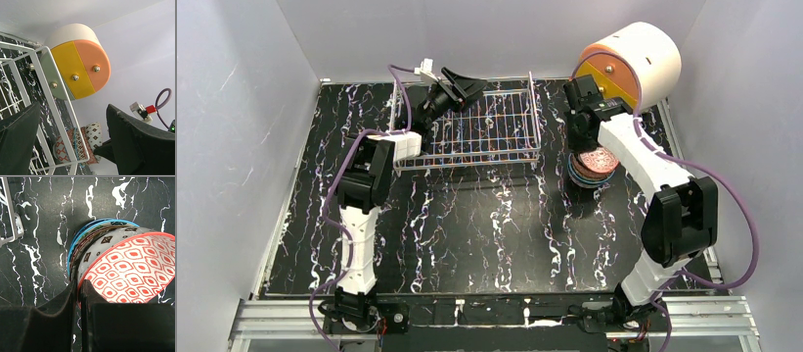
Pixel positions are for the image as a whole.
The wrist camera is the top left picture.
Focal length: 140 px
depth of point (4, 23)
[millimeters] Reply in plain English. Point (4, 23) sits about 368 millimetres away.
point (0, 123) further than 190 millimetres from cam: No.
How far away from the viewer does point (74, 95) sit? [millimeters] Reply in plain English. It's roughly 531 millimetres from the lens.
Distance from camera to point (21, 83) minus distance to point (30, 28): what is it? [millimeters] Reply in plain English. Looks like -183 millimetres.
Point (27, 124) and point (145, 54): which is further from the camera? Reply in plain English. Point (145, 54) is further.
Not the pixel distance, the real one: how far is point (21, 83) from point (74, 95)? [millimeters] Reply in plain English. Best guess: 258 millimetres.
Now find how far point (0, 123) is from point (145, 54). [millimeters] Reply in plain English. ~742 millimetres
